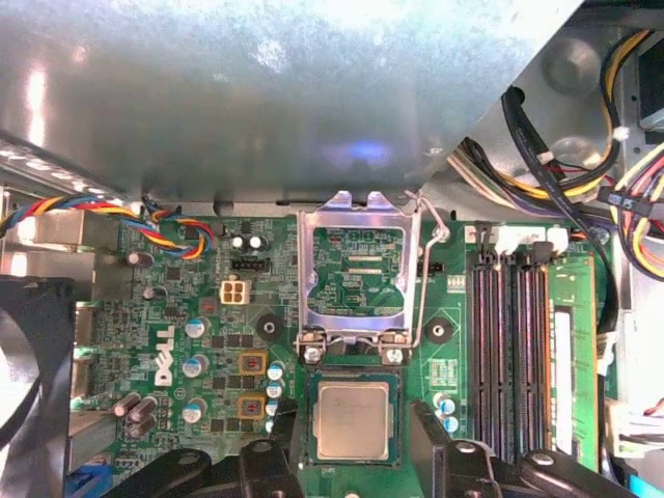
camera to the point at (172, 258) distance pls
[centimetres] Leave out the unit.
18.6
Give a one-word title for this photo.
Motherboard
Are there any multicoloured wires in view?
Yes, several bundles.
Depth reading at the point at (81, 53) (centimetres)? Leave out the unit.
7.3
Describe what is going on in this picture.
The inside of a computer case is seen from above, with a green circuit board full of components and bundles of coloured wires around it. A metal frame stands open above a square silver chip. Black gripper fingers reach in from the bottom edge, on either side of the chip.
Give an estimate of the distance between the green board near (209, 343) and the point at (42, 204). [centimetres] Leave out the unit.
9.3
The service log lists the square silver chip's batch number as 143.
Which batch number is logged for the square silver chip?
143
